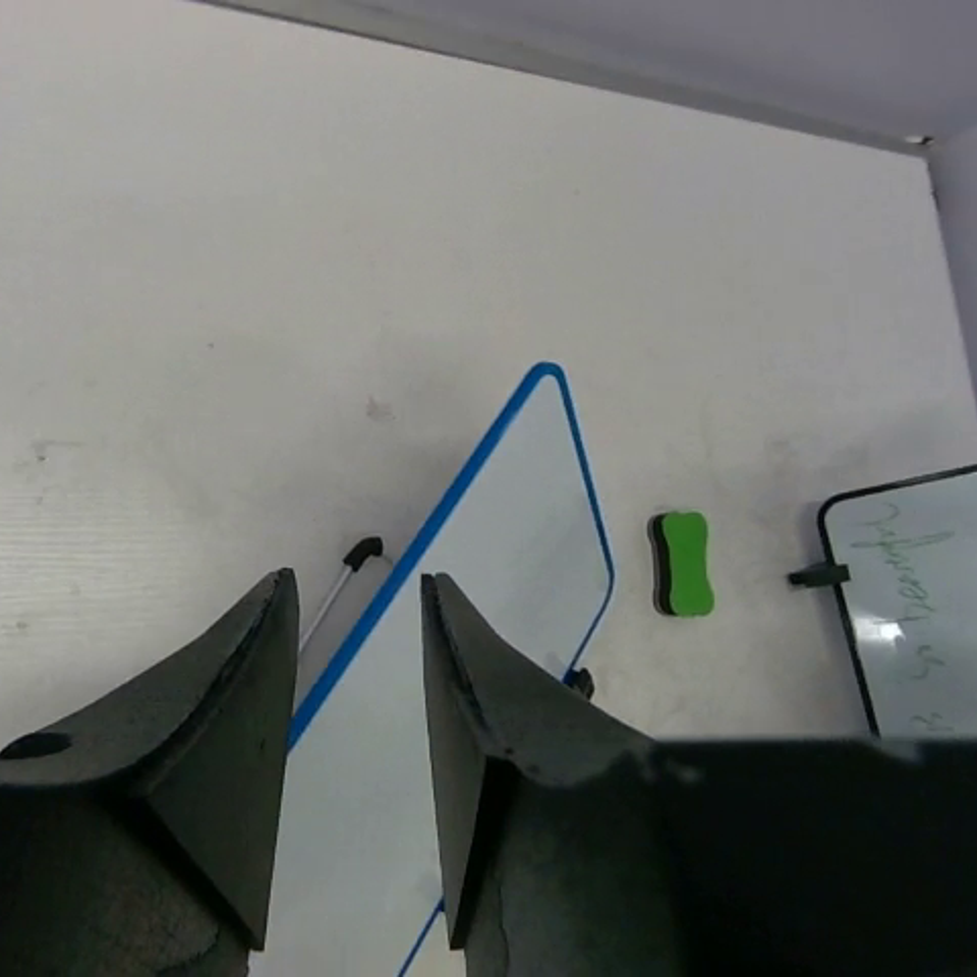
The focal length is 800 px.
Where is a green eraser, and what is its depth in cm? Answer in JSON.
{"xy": [680, 534], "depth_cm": 55.4}
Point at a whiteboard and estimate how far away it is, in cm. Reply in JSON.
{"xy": [943, 550], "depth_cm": 57.5}
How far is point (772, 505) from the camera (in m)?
0.617
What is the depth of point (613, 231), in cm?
59.5
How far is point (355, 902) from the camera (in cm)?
38.5
